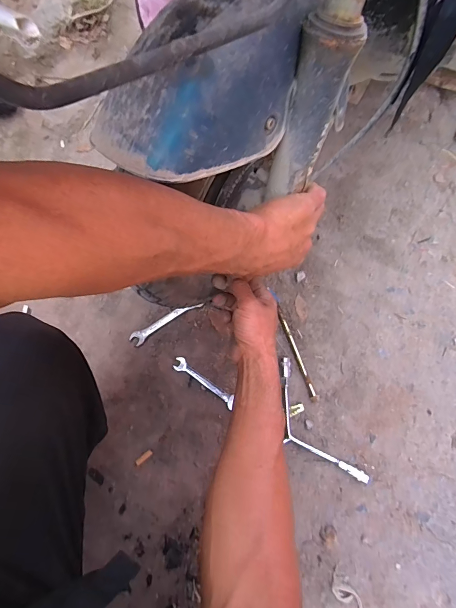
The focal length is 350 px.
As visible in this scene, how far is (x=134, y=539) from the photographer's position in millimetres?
570

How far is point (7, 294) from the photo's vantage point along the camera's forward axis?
0.163 metres

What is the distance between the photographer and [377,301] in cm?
65.9

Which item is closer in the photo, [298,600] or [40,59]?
[298,600]

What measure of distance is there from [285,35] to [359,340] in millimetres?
502

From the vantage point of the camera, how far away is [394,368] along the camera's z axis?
62.5 centimetres

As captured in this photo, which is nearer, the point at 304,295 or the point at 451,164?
the point at 304,295

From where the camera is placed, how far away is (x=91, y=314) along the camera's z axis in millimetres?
691

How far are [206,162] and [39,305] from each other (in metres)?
0.566

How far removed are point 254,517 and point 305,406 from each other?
29.8 cm

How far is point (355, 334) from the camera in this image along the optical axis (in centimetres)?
64.4

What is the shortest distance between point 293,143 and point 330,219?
1.340ft

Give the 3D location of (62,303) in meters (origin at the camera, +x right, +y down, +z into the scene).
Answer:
(-0.331, -0.001, 0.704)

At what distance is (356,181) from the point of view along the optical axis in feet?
2.418

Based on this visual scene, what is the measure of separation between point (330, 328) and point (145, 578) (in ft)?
1.696

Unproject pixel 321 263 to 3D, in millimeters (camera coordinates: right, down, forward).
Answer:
(183, -80, 688)

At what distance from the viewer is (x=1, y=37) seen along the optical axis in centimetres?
88.5

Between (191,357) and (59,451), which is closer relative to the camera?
(59,451)

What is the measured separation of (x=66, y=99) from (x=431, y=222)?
2.436 ft

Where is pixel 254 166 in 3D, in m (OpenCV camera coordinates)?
(0.030, -0.159, 0.404)

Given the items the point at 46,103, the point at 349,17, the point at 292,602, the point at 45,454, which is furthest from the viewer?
the point at 45,454

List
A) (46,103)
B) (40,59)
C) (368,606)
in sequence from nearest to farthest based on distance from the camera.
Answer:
(46,103) → (368,606) → (40,59)

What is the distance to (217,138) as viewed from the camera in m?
0.271
